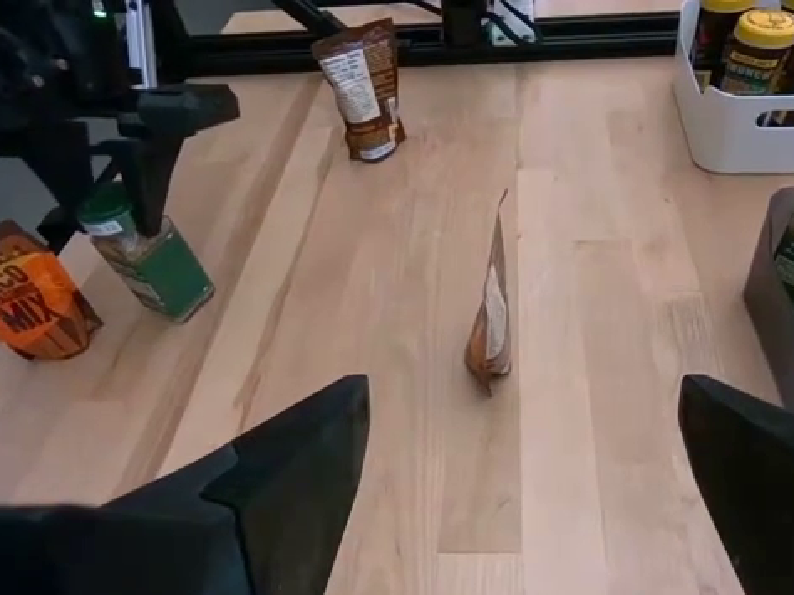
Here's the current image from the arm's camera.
For alignment with the green-lidded spice jar at column 156, row 265, the direction of travel is left.
Measured left/right from the fingertips, the crinkly orange-brown packet at column 7, row 294 sits 0.33 m to the left.
The forward offset of the crinkly orange-brown packet at column 7, row 294 from the gripper's fingertips along the gripper's pointing direction is 0.25 m.
Counting only the direction the gripper points, the green-lidded spice jar at column 156, row 265 is ahead of the jaw tips by 0.28 m.
From the lens, the orange-brown spice packet at column 488, row 352 is about 0.34 m away.
